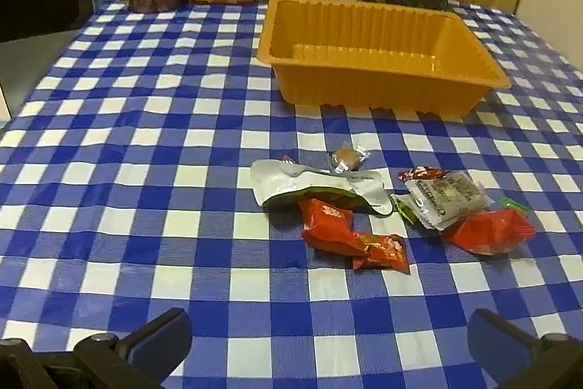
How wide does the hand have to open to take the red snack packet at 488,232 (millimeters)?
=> About 33 millimeters across.
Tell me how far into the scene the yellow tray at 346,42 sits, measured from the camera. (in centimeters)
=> 57.2 centimeters from the camera.
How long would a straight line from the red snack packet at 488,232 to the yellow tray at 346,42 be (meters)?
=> Looks like 0.379 meters.
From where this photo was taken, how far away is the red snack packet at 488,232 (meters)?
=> 0.307 meters from the camera.
